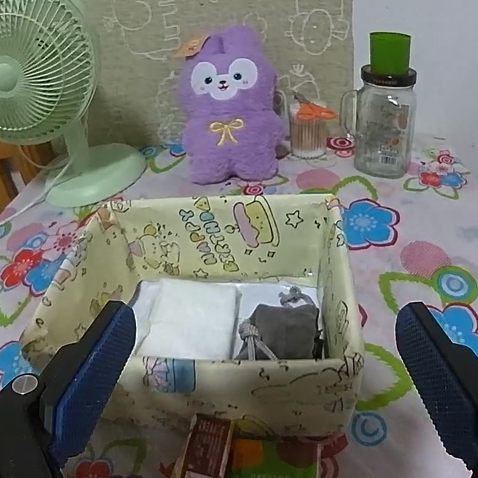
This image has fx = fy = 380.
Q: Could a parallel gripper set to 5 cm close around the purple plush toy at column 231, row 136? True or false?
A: False.
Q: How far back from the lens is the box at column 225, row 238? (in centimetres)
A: 30.4 cm.
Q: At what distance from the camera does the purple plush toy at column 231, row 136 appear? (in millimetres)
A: 472 mm.
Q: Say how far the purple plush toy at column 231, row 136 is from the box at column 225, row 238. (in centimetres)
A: 20.3 cm.
